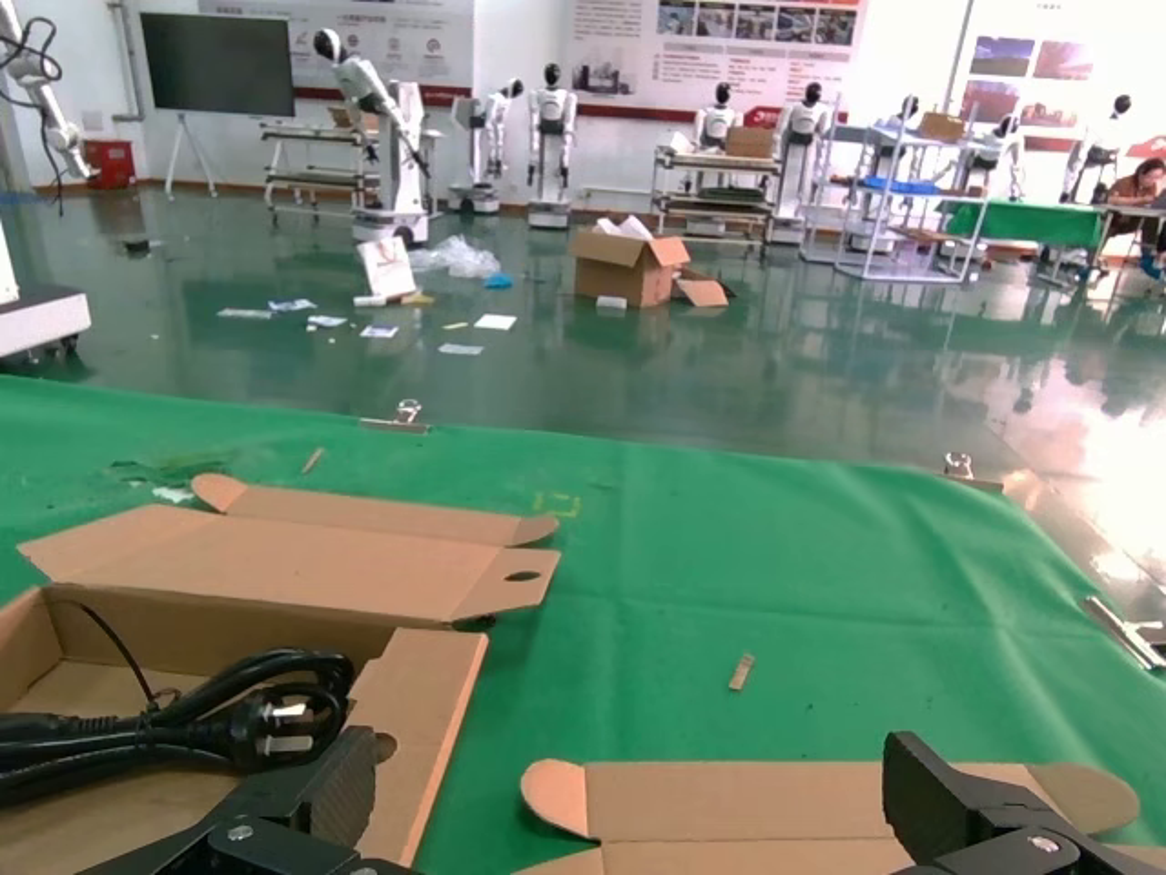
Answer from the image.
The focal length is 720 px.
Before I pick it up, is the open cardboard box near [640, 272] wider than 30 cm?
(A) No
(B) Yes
B
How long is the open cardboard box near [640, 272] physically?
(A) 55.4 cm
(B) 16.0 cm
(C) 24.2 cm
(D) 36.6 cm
A
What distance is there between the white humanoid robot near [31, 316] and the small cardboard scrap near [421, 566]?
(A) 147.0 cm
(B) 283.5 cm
B
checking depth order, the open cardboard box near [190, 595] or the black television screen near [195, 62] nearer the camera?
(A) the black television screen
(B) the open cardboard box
B
